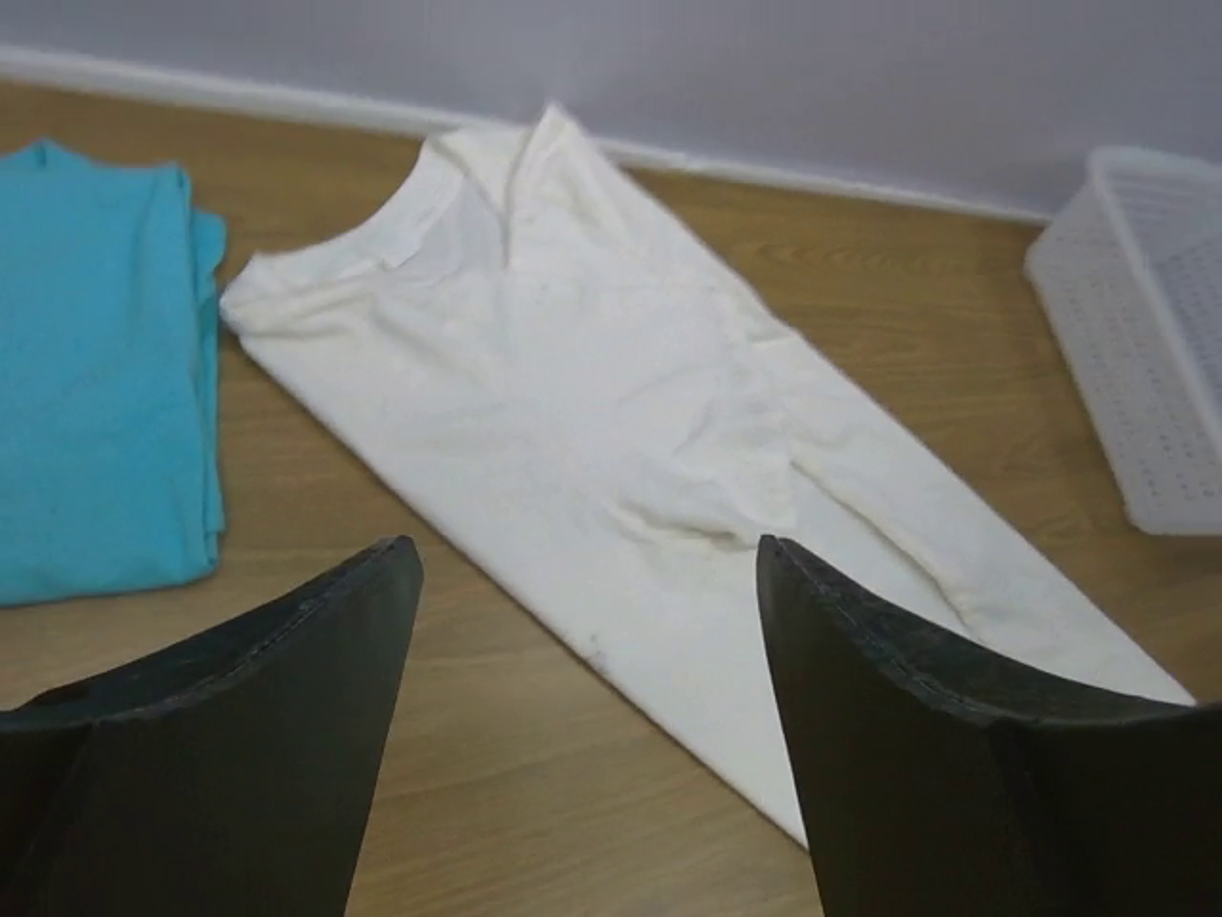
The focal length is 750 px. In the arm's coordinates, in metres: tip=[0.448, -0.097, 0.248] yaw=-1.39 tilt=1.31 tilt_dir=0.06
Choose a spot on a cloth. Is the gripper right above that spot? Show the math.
Cloth: pixel (531, 352)
Where the gripper would land: (404, 684)
Error right in the picture ≈ 0.053 m
Error up in the picture ≈ 0.192 m
Picture right, in the arm's axes = (cos(yaw), sin(yaw)) = (cos(-1.39), sin(-1.39)) = (0.180, -0.984)
Picture up, in the arm's axes = (-sin(yaw), cos(yaw)) = (0.984, 0.180)
Move = error right * picture right + error up * picture up = 0.053 * (0.180, -0.984) + 0.192 * (0.984, 0.180) = (0.198, -0.018) m
Goal = tip + move = (0.448, -0.097) + (0.198, -0.018) = (0.646, -0.115) m
Length of the move = sqrt(0.198^2 + (-0.018)^2) = 0.199 m
Lined up (within 0.02 m)? 0.199 >= 0.02, so no
